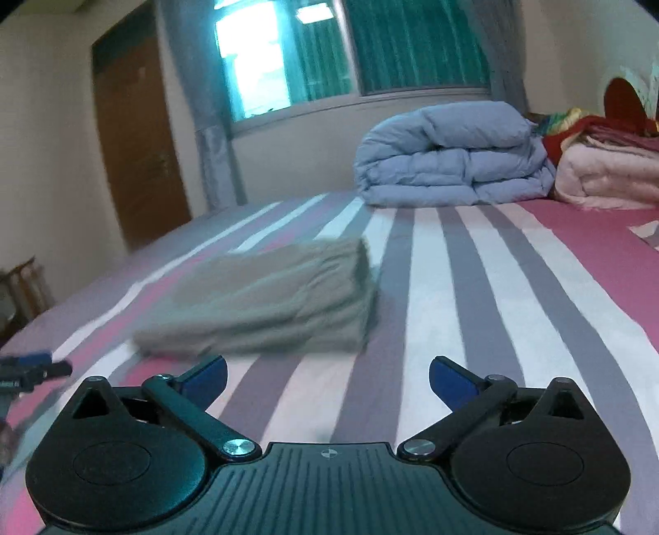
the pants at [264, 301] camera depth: 0.33 meters
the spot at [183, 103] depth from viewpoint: 1.43 meters
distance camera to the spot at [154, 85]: 1.43 meters
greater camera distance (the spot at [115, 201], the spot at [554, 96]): The spot at [115, 201]
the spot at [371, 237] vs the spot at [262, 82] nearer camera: The spot at [371, 237]
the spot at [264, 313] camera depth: 0.30 meters
